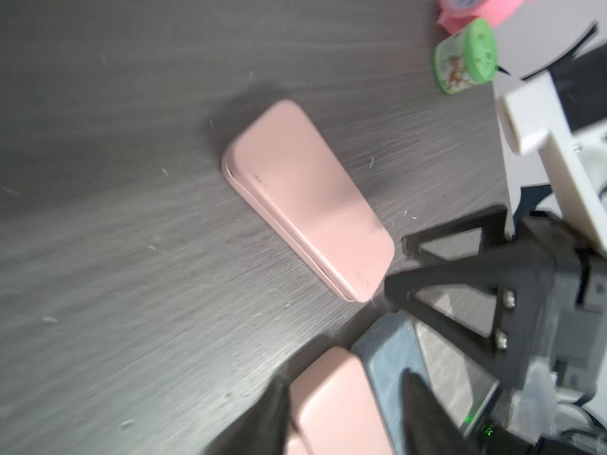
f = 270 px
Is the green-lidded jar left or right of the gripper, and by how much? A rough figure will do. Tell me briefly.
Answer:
Roughly 6 in right for the green-lidded jar.
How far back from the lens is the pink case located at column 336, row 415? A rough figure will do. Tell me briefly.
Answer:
About 9 in from the camera.
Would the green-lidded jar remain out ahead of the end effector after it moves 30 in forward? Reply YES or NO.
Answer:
NO.
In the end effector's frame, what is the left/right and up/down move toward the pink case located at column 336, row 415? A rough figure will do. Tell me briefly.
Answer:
About 0 in left and 5 in down.
